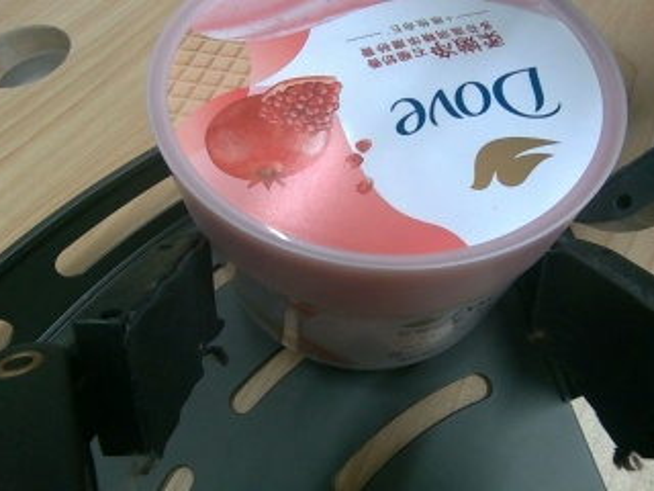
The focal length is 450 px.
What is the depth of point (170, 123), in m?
0.07
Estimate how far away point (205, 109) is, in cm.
7.5
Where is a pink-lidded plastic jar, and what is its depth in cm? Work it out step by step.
Location: (391, 134)
Endpoints: (180, 184), (599, 184)
Size in pixels = 599 − 180 = 419 px
Real size ≈ 6.5 cm
Depth = focal length × real size ÷ size in pixels = 450 × 6.5 ÷ 419 = 7.0 cm
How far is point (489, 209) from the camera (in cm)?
6.6
